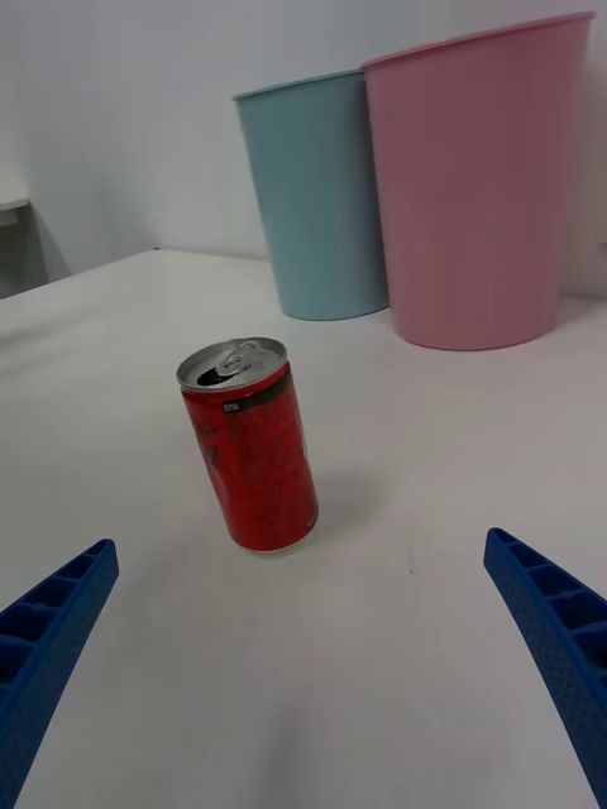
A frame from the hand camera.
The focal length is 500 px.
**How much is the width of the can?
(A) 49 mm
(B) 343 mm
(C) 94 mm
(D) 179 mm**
(A) 49 mm

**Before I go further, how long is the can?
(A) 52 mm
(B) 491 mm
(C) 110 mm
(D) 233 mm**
(C) 110 mm

